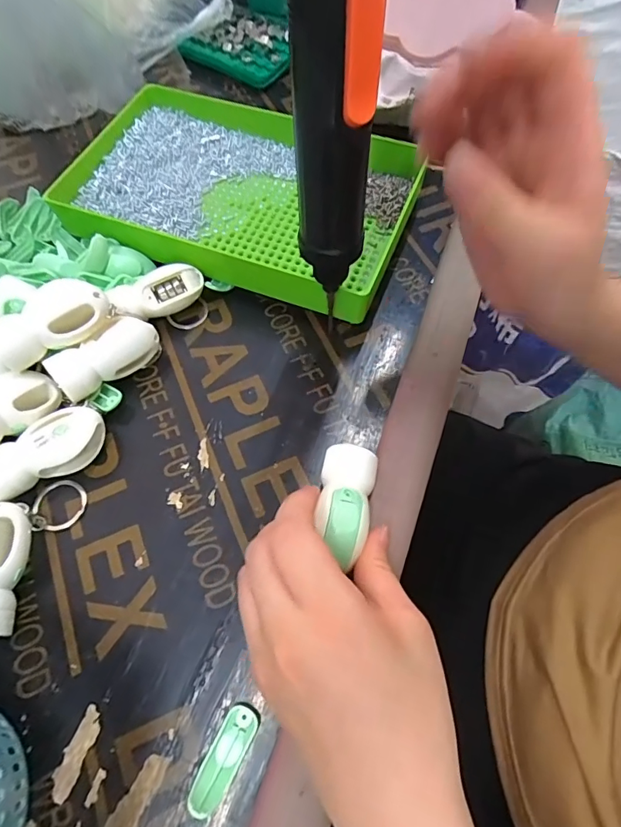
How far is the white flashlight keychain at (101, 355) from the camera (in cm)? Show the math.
Opposite edges: (57, 384), (156, 329)
Physical span ≈ 7.1 cm
Span in the image = √((156 − 57)² + (384 − 329)²) = 113 px
Focal length ≈ 450 px
Distance from the camera = focal length × physical span / span in the image = 450 × 7.1 / 113 = 28.3 cm
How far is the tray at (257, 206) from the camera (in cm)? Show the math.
Opposite edges: (76, 158), (393, 257)
Physical span ≈ 25.3 cm
Span in the image = √((393 − 76)² + (257 − 158)²) = 332 px
Distance from the camera = focal length × physical span / span in the image = 450 × 25.3 / 332 = 34.3 cm
